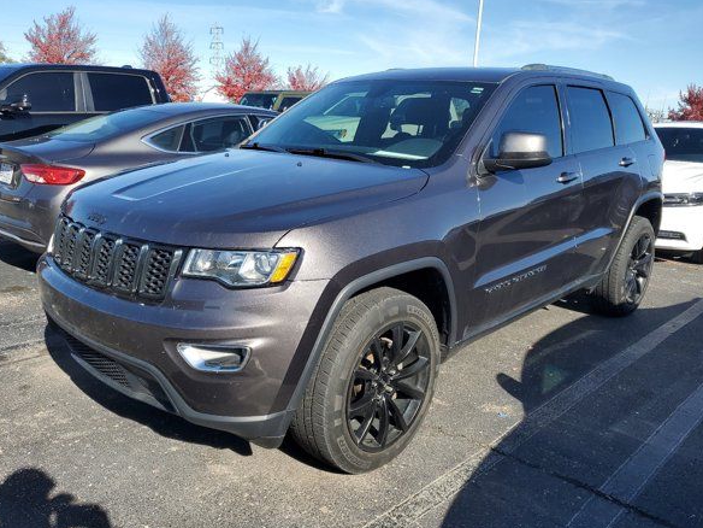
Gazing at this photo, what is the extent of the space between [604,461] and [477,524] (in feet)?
2.92

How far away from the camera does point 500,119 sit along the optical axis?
133 inches

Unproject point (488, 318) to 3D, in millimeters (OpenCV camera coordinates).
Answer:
(733, 294, 3353)

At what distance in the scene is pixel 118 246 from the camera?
250cm

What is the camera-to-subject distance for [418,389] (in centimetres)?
291

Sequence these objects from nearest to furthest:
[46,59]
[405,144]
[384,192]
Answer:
[384,192]
[405,144]
[46,59]

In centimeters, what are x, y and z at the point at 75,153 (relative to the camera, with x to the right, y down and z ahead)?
(-223, -89, 498)

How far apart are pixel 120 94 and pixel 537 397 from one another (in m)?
6.35

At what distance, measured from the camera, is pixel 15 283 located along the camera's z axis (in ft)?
17.0

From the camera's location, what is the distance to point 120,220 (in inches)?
100

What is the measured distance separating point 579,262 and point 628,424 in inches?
46.4

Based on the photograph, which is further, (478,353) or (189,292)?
(478,353)

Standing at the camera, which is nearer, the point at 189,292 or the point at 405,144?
the point at 189,292

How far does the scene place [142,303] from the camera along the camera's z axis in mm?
2374

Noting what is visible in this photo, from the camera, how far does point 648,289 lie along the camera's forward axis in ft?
20.5

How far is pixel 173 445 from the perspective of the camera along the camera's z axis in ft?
9.66

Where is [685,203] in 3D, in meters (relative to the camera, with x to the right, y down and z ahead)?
(3.72, -0.68, 6.99)

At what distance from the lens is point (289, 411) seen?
94.3 inches

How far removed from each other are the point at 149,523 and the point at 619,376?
3013 millimetres

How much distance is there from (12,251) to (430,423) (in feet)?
16.2

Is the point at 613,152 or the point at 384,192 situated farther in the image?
the point at 613,152

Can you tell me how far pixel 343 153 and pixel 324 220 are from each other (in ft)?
3.22

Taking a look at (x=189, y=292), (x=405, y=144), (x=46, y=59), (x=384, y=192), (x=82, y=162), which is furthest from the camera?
(x=46, y=59)
